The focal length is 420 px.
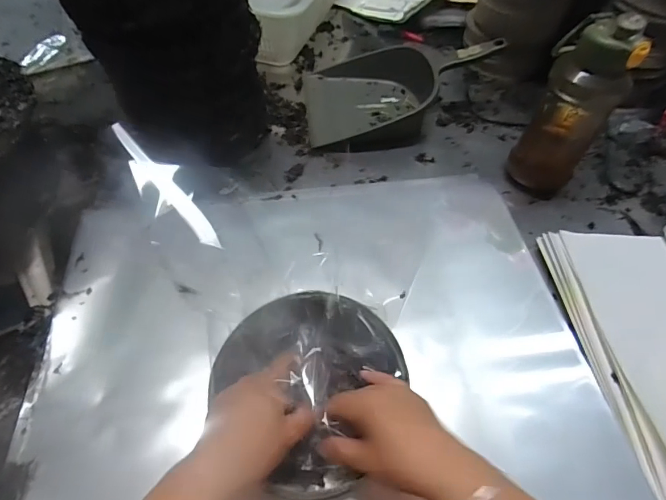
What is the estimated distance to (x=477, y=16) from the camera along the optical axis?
789 mm

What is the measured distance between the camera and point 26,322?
1.499ft

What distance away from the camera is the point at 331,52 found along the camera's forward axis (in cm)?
87.6

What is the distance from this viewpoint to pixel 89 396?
42.3cm

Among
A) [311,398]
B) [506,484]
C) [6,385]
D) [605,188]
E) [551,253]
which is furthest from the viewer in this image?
[605,188]

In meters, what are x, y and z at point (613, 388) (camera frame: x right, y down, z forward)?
(0.307, 0.152, 0.456)

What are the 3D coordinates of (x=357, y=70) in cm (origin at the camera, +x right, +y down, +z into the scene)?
(4.7, -34.3, 79.8)

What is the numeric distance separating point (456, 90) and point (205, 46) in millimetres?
514

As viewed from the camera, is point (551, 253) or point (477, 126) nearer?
point (551, 253)

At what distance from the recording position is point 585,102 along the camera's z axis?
552 mm

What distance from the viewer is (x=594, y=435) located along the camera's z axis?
424 millimetres

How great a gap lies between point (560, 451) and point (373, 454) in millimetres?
240

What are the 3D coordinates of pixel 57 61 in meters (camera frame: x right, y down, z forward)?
(-0.516, -0.352, 0.778)

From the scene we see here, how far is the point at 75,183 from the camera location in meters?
0.612

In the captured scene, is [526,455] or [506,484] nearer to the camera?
[506,484]

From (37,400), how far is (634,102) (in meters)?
0.980

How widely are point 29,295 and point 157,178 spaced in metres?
0.213

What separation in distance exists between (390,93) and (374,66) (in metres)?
0.063

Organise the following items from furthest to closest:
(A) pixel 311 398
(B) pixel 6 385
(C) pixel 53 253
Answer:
(C) pixel 53 253
(B) pixel 6 385
(A) pixel 311 398

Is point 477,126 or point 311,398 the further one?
point 477,126

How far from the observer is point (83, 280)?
0.494 m

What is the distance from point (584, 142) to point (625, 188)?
14.3 centimetres

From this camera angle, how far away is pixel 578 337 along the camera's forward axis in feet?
1.622
